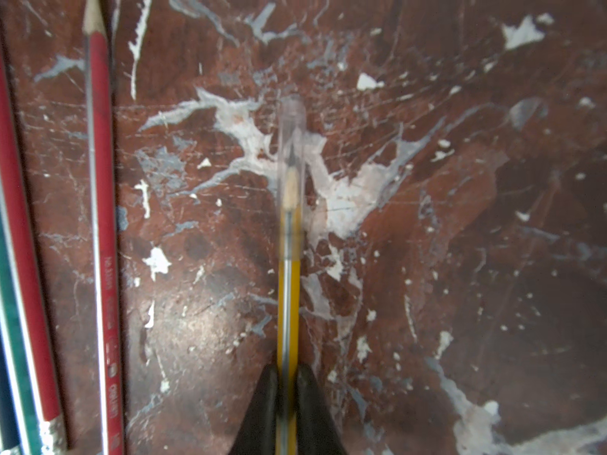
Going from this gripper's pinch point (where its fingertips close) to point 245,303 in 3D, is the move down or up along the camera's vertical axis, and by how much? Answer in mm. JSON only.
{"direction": "up", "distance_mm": 25}

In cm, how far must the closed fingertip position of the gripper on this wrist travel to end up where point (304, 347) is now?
1.2

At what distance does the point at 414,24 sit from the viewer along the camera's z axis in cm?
8.7

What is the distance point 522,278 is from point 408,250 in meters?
0.040

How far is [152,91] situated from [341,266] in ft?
0.290

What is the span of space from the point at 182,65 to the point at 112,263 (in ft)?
0.229

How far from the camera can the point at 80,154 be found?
0.088 metres

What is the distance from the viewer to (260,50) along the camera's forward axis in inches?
3.40

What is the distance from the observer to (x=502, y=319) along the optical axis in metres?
0.096

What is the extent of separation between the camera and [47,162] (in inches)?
3.46

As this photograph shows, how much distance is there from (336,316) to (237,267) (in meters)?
0.040

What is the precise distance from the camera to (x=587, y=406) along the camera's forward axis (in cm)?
9.9

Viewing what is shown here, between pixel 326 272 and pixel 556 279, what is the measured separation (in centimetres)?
7.9

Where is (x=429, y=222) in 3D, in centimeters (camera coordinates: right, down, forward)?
(4.3, -0.2, 9.2)

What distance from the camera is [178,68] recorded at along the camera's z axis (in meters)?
0.086

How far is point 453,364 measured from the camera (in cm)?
9.7

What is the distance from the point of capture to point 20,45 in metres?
0.084

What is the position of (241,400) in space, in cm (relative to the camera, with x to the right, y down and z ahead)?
(-2.4, 6.3, 9.7)

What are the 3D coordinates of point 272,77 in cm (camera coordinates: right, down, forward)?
(-1.1, -4.8, 8.7)

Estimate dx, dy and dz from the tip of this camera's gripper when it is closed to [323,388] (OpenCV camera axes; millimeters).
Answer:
(14, 6, 3)

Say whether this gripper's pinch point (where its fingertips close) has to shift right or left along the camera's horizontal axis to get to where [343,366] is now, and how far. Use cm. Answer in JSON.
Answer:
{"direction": "right", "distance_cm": 2.1}

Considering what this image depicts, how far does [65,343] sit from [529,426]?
0.586ft
